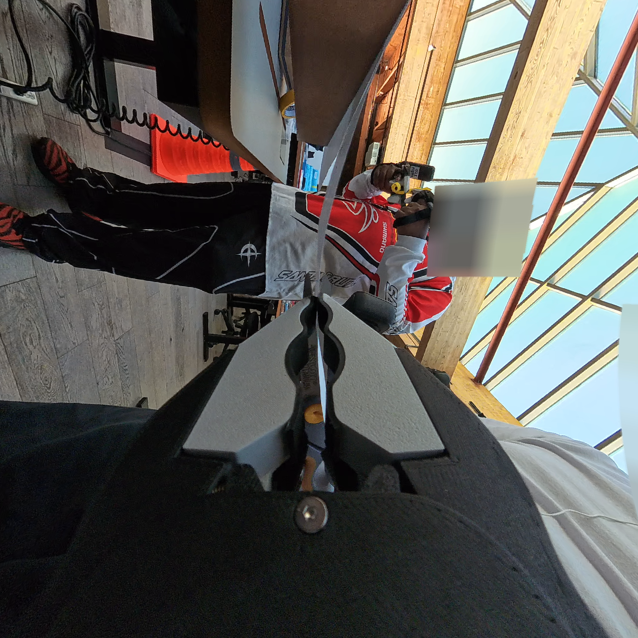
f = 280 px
Comparing the spot at pixel (557, 213) with the spot at pixel (368, 442), the nearer to the camera is the spot at pixel (368, 442).
The camera's distance to the spot at pixel (21, 216) comes out to 801mm.
In camera coordinates, the spot at pixel (82, 545) has a depth of 49mm.
